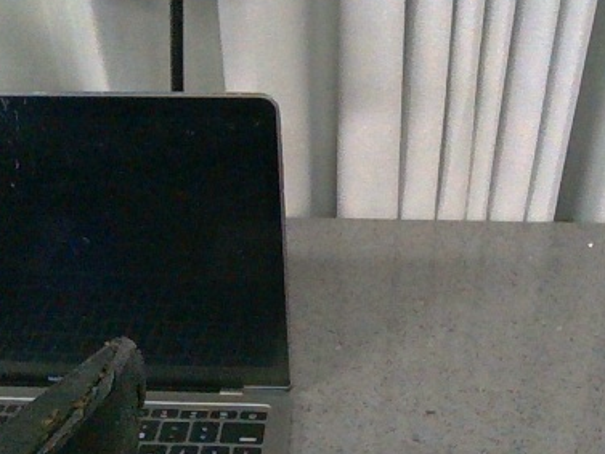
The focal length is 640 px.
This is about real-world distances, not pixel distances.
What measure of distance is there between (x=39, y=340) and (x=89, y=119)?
174mm

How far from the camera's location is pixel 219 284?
0.388 meters

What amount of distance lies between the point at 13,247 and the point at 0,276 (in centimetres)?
2.7

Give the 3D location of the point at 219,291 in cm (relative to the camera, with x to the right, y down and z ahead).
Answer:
(-5.0, 3.9, 39.2)

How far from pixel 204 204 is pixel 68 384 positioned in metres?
0.275

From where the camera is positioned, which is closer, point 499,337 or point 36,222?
point 36,222

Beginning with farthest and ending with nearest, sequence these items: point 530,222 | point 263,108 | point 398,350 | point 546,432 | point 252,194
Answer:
point 530,222
point 398,350
point 546,432
point 252,194
point 263,108

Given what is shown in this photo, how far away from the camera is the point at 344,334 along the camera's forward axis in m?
0.490

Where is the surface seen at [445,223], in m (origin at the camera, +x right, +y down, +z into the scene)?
(0.141, -0.003, 0.625)

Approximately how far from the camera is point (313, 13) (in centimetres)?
55.0

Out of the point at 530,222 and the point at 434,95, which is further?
the point at 530,222

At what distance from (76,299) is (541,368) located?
319 mm

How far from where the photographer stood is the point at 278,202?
13.87 inches

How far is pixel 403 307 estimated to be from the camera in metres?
0.516

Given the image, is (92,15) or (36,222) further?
(92,15)

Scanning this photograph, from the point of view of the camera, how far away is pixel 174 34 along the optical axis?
47.3 cm

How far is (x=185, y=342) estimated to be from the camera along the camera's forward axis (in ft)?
1.373

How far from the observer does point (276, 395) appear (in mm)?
431

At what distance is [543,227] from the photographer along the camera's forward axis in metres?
0.614

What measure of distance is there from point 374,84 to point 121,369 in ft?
1.603

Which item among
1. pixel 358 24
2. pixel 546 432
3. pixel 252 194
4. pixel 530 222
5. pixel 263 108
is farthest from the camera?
pixel 530 222

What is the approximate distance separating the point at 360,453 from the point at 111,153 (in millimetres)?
230

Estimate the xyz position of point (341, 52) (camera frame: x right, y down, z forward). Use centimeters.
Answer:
(3.4, -15.4, 55.7)
